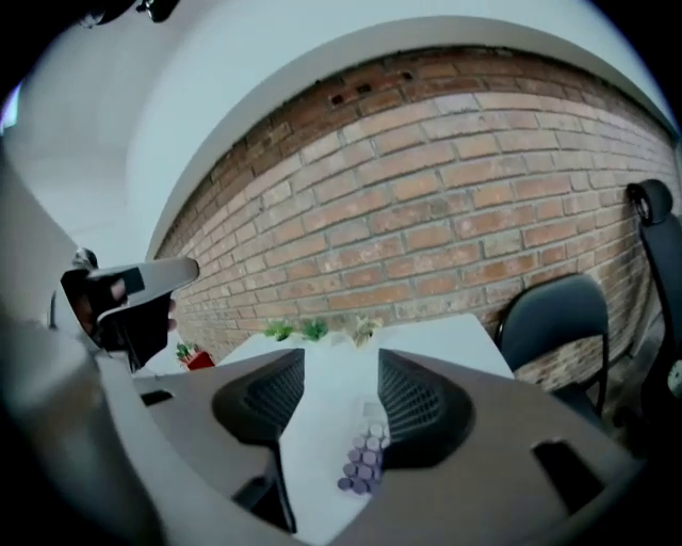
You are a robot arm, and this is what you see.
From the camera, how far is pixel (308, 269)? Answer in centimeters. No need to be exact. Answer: I'd say 46 cm.
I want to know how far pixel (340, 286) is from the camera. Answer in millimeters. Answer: 439 mm, roughly.
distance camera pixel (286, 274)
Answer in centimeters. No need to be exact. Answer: Its depth is about 49 cm.
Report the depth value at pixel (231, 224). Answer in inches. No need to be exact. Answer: I'd say 20 in.
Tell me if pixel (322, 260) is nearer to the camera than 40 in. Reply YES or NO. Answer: YES.
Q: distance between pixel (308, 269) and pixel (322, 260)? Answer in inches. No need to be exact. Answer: Close to 2 in.
